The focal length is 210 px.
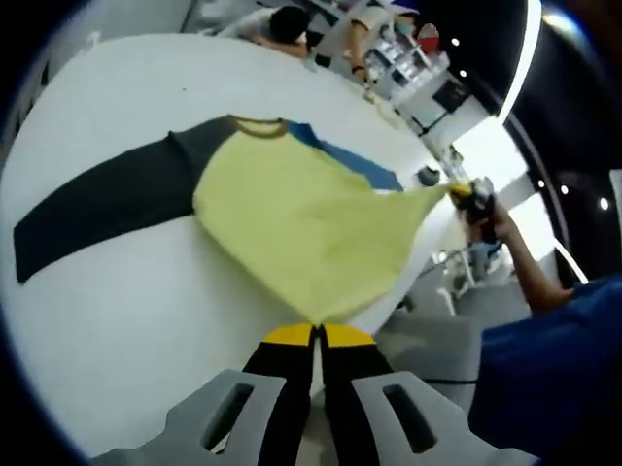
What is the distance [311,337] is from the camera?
9.4cm

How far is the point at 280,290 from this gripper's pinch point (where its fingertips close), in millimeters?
128

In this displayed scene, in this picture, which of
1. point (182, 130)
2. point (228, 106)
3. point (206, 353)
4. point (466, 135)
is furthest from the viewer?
point (466, 135)

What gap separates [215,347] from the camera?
0.572 feet

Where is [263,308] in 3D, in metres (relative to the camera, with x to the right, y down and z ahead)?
(-0.061, 0.087, 0.227)

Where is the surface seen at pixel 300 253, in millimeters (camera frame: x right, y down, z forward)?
(-20, 27, 276)

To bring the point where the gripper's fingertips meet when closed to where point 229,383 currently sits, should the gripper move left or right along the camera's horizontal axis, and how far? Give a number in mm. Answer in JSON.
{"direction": "left", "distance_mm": 26}

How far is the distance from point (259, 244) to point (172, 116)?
285mm

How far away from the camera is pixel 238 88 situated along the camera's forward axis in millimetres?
398

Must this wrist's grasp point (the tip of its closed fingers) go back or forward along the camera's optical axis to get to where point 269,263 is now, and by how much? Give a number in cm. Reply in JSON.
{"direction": "forward", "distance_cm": 12.8}

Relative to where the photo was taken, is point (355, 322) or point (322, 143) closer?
point (355, 322)

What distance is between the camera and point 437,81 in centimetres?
337.9

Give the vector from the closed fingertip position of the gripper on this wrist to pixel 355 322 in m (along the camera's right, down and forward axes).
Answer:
(0.063, 0.086, 0.170)

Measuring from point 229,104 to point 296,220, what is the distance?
306mm

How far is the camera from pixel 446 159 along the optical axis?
2.844 m

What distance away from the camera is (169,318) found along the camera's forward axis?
6.26 inches

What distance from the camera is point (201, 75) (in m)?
0.345

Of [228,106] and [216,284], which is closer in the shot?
[216,284]

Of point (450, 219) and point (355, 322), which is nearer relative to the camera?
point (355, 322)

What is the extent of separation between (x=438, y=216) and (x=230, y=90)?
0.906 metres

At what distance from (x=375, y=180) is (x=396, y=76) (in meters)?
4.245

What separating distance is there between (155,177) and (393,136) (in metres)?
1.106

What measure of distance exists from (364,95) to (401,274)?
49.92 inches

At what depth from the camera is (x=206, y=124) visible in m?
0.290

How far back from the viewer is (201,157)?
0.259 meters

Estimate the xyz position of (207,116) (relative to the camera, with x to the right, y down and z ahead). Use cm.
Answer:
(-20.3, -22.1, 30.2)

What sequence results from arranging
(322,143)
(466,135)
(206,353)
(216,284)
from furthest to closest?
(466,135)
(322,143)
(216,284)
(206,353)
